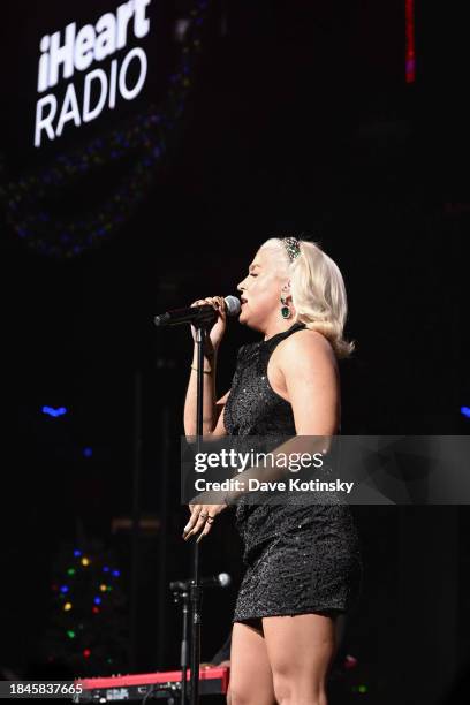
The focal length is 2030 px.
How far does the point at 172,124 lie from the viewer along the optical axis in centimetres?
1015

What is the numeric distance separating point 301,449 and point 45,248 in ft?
20.7

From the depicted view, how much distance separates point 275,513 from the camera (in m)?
4.52

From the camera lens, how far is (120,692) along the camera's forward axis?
7031 millimetres

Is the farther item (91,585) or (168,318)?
(91,585)

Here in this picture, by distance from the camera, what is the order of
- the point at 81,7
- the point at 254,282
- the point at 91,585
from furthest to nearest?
the point at 91,585, the point at 81,7, the point at 254,282

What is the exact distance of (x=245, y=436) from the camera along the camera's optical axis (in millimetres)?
4727

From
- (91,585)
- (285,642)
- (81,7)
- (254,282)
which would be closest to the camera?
(285,642)

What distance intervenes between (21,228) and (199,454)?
5646mm

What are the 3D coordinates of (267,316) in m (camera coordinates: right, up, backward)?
(0.08, 0.09, -5.07)

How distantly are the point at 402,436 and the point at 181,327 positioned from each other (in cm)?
134

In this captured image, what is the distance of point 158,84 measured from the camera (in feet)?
31.9

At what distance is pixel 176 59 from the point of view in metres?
9.87

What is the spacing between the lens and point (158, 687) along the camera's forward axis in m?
6.89

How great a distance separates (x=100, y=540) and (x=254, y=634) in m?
7.58

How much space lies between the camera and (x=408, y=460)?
412 inches

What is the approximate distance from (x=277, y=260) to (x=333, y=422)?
0.76 meters

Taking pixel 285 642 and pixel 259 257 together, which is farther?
pixel 259 257

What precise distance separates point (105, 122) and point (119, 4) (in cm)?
63

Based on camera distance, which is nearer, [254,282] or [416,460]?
[254,282]

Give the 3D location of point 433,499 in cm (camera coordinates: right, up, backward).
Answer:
(108, -80, -1102)

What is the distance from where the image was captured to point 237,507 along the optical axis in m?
4.66

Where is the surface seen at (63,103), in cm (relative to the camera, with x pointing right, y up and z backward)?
(-79, 115, -934)
